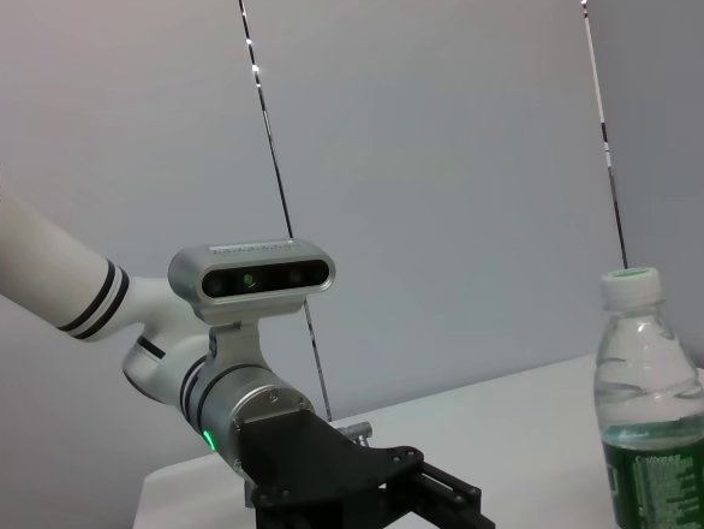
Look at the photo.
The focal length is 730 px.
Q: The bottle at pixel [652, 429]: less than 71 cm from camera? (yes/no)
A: Yes
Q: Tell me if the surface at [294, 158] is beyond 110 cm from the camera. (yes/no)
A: No
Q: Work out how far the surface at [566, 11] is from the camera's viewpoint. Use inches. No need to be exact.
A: ~34 in
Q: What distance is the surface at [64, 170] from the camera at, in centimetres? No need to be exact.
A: ~79 cm
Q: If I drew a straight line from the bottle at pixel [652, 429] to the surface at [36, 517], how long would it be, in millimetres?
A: ~685 mm
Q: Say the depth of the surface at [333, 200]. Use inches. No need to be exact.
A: ~33 in
